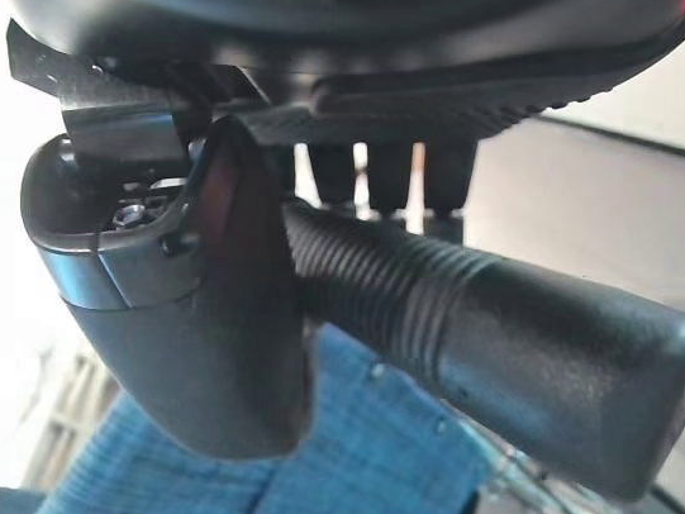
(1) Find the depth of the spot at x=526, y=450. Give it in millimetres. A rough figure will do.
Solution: 71
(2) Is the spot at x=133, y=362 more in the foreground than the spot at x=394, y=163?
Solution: Yes
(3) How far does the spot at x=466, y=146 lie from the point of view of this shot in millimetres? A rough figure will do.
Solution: 104
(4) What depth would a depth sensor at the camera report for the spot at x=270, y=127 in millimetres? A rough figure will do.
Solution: 80
